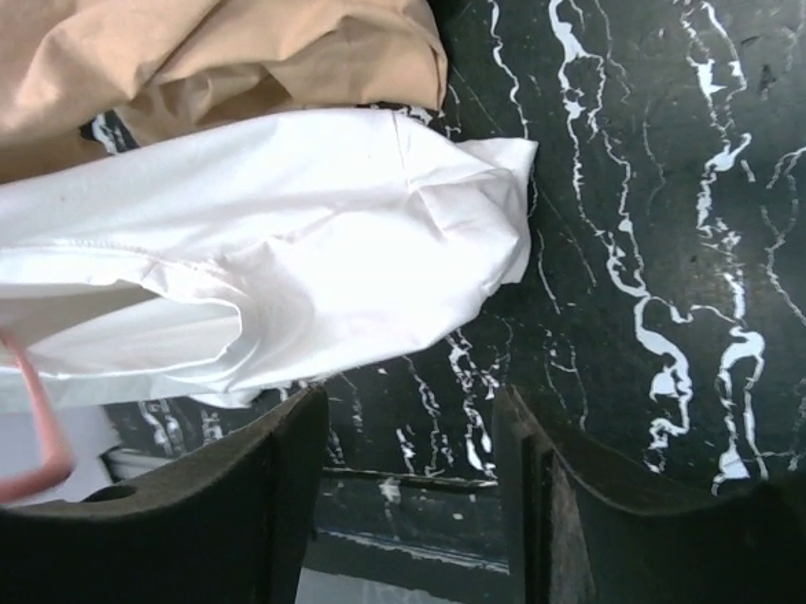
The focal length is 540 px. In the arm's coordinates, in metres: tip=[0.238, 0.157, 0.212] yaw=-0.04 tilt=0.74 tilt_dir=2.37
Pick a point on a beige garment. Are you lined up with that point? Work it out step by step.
Beige garment: at (184, 66)
Going straight down, the gripper lands at: (616, 244)
Offset right in the image ≈ -0.227 m
Offset up in the image ≈ 0.089 m
Image right, in the arm's axes = (cos(yaw), sin(yaw)) = (cos(-0.04), sin(-0.04)) = (0.999, -0.040)
Image up, in the arm's axes = (-sin(yaw), cos(yaw)) = (0.040, 0.999)
Move = offset right * image right + offset up * image up = -0.227 * (0.999, -0.040) + 0.089 * (0.040, 0.999) = (-0.223, 0.098) m
Goal = tip + move = (0.238, 0.157) + (-0.223, 0.098) = (0.015, 0.255) m
Length of the move = sqrt((-0.223)^2 + 0.098^2) = 0.244 m
Lined up (within 0.02 m)? 0.244 >= 0.02, so no
